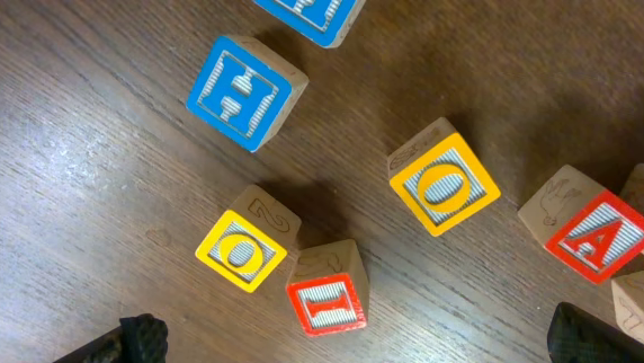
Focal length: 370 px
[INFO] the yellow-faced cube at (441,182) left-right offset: Right 35 mm
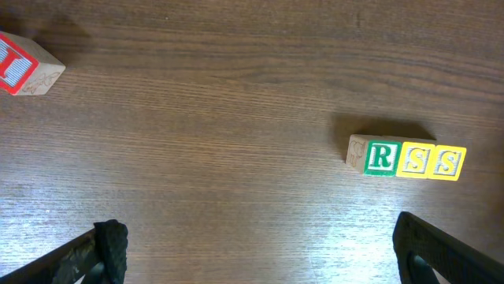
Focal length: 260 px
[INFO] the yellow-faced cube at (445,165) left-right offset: Right 167 mm
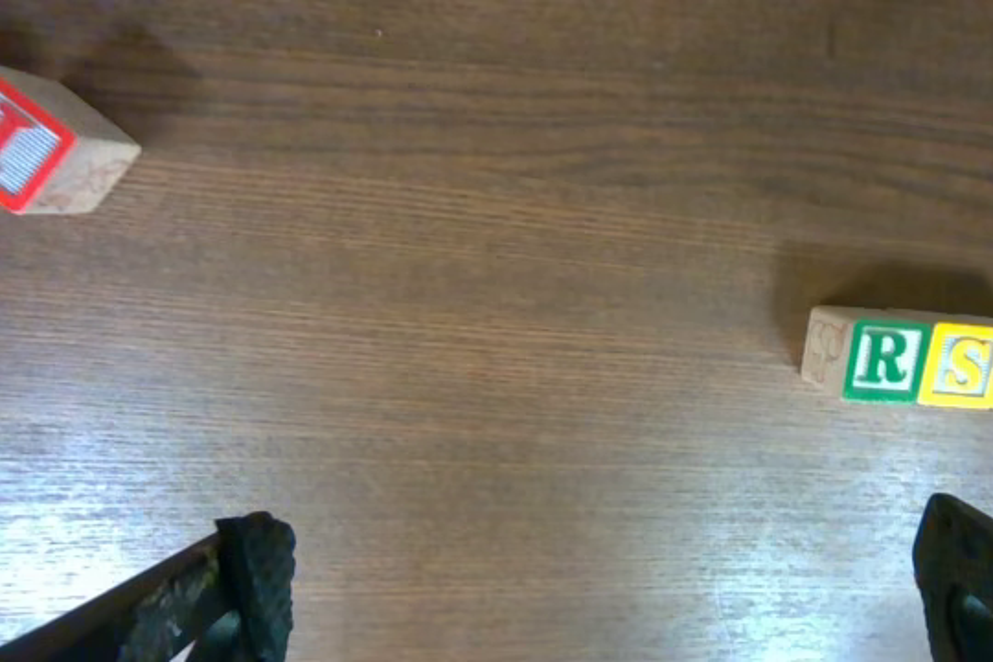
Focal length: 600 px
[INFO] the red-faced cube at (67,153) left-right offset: Left 145 mm
